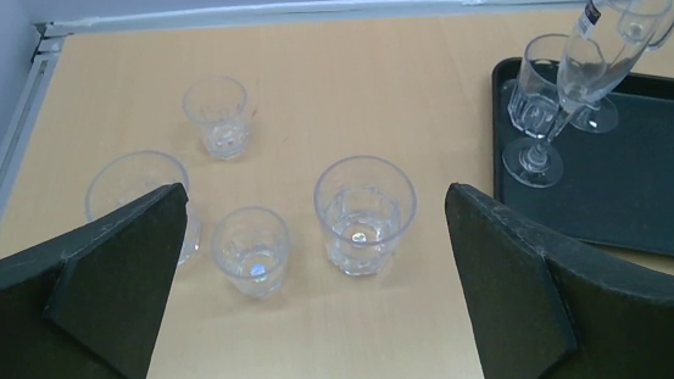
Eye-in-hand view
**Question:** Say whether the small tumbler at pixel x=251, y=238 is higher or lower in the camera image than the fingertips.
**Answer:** lower

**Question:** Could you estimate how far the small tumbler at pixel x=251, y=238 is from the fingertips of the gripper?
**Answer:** about 29.8 cm

